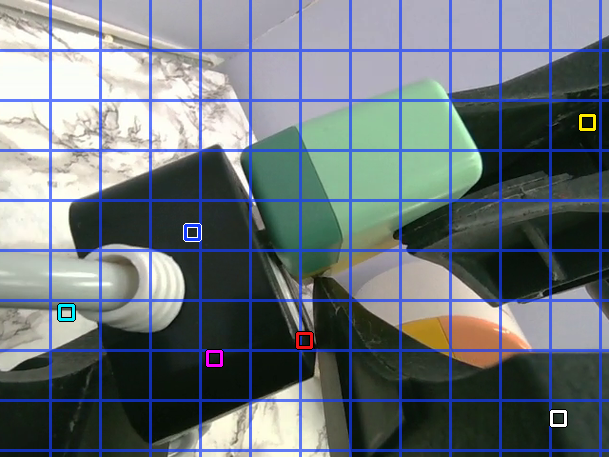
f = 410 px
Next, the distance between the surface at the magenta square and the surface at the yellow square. That's roughly 5.9 inches.
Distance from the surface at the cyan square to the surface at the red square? Somewhere around 9.1 inches.
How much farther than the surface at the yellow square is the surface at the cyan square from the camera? About 4.1 inches further away.
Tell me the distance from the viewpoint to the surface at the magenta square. Approximately 2.8 inches.
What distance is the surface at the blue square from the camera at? Estimated at 2.9 inches.
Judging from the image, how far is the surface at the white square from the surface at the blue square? My estimate is 2.3 inches.
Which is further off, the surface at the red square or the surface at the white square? The surface at the red square is further.
